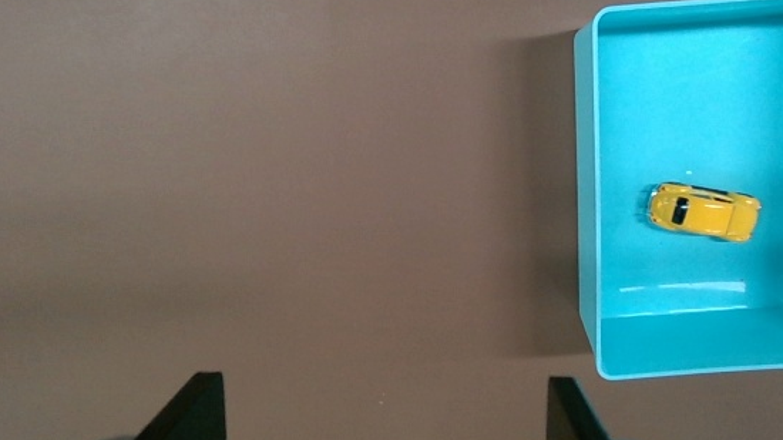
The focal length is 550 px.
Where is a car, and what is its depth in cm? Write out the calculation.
Location: (685, 208)
Edges: (649, 202), (756, 220)
Apparent span = sqrt((756 - 649)**2 + (220 - 202)**2) = 109 px
Real span ~ 10.1 cm
Distance = focal length * real span / apparent span = 550 * 10.1 / 109 = 51.0 cm
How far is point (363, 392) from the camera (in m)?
0.614
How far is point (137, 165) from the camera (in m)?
0.560
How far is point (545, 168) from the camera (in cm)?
55.6
